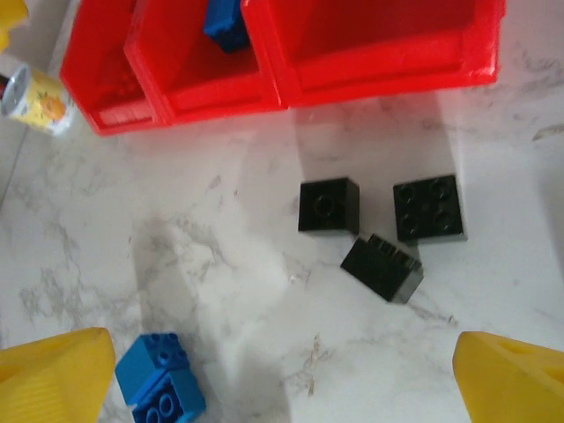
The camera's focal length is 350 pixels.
After a horizontal flip of the picture, would the small printed can at <36, 100> sit further to the left or right than the square black lego at <330, 202>? Right.
Does the small printed can at <36, 100> lie within pixel columns 0 to width / 2? Yes.
Under the rule 'ignore the square black lego at <330, 202> unless it is the farther of it and the small printed can at <36, 100> from the lens', is the square black lego at <330, 202> ignored? Yes.
Towing the small printed can at <36, 100> and the square black lego at <330, 202> away from the lens together, is the small printed can at <36, 100> the trailing one? No.
